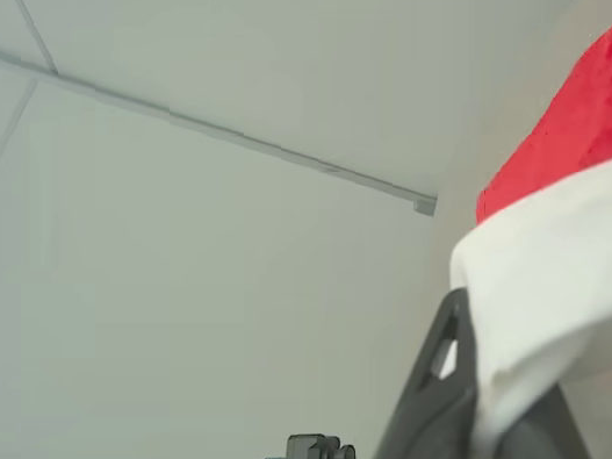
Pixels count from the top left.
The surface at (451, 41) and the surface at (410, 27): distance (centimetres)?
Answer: roughly 7.4 cm
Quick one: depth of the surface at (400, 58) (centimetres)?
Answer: roughly 106.2 cm
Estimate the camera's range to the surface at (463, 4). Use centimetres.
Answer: roughly 90.2 cm
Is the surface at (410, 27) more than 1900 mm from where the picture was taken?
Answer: no
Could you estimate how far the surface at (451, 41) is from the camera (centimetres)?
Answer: roughly 98.4 cm
